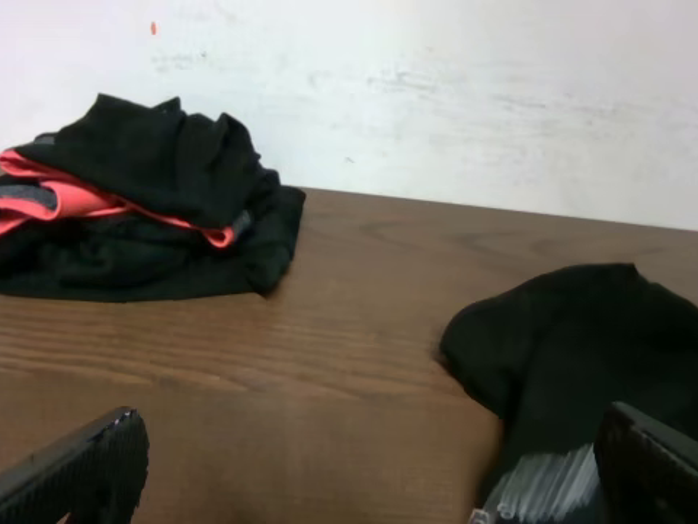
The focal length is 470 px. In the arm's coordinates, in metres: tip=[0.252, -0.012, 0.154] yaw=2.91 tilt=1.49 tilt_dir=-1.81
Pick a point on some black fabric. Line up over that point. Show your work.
Black fabric: at (173, 160)
Where the gripper would land: below the picture
Gap right in the picture ≈ -0.140 m
Gap up in the picture ≈ 0.294 m
Picture right, in the arm's axes = (cos(yaw), sin(yaw)) = (cos(2.91), sin(2.91)) = (-0.973, 0.230)
Picture up, in the arm's axes = (-sin(yaw), cos(yaw)) = (-0.230, -0.973)
Move = gap right · picture right + gap up · picture up = -0.140 · (-0.973, 0.230) + 0.294 · (-0.230, -0.973) = (0.069, -0.318) m
Goal = tip + move = (0.252, -0.012) + (0.069, -0.318) = (0.321, -0.330) m
Length of the move = √(0.069² + (-0.318)²) = 0.325 m
Lined up before moving (within 0.02 m)? 0.325 ≥ 0.02, so no
